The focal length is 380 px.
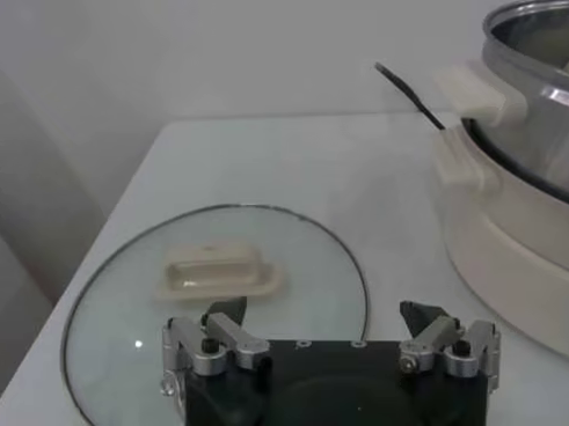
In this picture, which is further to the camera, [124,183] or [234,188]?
[124,183]

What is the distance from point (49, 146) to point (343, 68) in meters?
0.53

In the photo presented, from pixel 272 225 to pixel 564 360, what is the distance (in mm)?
302

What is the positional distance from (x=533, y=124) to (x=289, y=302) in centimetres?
24.2

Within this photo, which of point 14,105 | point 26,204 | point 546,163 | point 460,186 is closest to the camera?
point 546,163

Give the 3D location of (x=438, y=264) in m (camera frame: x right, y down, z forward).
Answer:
(0.159, 0.053, 0.384)

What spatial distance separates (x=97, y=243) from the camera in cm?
43.9

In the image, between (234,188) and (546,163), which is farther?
(234,188)

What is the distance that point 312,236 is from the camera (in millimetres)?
423

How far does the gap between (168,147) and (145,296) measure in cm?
29.8

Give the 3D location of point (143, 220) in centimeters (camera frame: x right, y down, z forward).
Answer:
(-17.0, 0.9, 46.8)

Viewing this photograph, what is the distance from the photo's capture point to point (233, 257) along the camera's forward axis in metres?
0.34

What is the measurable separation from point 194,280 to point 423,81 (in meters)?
0.50

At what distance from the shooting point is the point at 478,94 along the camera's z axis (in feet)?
0.81

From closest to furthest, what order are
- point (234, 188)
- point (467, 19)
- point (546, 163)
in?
point (546, 163) < point (234, 188) < point (467, 19)

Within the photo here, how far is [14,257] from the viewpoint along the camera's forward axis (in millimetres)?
675

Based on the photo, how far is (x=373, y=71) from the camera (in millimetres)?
608

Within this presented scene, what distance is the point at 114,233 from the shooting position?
0.45 m

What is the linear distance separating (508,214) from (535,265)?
1.67 inches

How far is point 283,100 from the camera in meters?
0.64

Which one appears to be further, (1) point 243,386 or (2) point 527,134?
(2) point 527,134

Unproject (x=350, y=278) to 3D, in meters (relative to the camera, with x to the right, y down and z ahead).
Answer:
(0.065, 0.064, 0.373)

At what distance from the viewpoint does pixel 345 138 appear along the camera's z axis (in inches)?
23.15
